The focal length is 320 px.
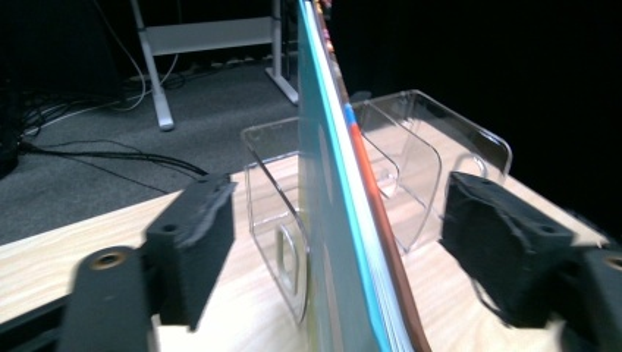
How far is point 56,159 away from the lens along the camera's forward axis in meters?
1.410

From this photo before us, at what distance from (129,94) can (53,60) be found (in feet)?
1.260

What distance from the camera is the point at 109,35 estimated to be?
1.662 m

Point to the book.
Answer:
(333, 220)

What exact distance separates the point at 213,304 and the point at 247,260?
0.060m

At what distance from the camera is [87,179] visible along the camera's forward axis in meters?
1.327

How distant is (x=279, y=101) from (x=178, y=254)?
75.46 inches

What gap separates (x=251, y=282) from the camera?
1.133ft

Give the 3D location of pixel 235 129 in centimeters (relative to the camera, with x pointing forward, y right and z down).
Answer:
(166.8, -39.6, -24.3)

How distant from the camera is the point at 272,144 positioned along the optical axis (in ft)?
1.112

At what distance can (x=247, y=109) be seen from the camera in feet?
6.024

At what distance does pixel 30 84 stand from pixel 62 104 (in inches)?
7.40

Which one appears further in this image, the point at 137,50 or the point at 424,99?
the point at 137,50

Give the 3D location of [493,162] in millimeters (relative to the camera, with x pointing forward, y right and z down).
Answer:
(334, 192, -15)

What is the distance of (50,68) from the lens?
4.882 ft

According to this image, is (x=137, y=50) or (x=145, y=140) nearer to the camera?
(x=145, y=140)

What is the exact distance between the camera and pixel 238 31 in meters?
1.895

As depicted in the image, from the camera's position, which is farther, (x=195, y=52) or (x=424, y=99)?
(x=195, y=52)
